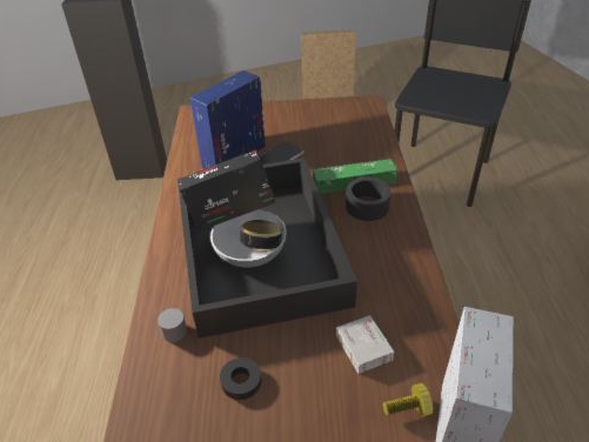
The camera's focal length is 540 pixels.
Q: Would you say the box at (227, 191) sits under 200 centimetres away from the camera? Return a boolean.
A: true
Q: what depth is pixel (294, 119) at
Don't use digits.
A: one hundred fifty-five centimetres
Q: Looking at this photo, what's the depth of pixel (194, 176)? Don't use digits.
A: one hundred twelve centimetres
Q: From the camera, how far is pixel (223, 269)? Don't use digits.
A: one hundred eleven centimetres
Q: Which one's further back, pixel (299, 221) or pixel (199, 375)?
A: pixel (299, 221)
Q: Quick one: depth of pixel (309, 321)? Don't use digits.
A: one hundred one centimetres
